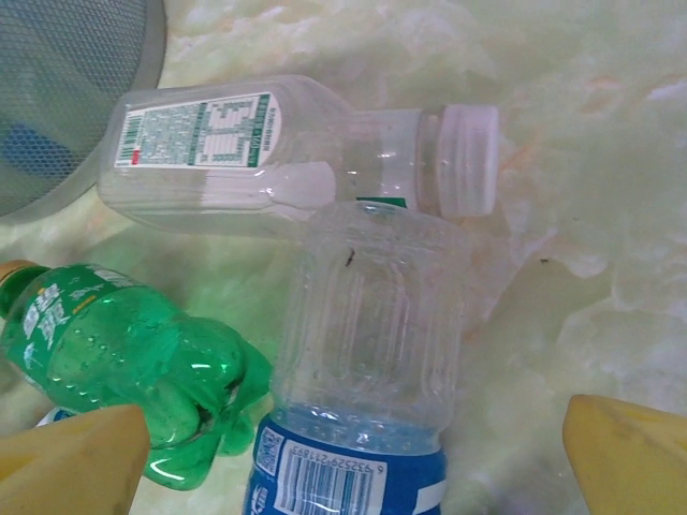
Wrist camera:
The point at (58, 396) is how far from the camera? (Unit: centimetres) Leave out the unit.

16.0

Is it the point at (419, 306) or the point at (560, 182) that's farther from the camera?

point at (560, 182)

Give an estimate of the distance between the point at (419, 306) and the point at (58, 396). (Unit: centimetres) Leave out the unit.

14.3

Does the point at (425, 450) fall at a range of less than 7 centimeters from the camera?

No.

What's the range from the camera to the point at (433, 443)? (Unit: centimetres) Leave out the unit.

12.7

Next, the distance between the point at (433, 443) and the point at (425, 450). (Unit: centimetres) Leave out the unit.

0.5

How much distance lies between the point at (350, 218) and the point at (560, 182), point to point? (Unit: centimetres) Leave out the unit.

9.6

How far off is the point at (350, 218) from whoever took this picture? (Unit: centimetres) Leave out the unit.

13.2

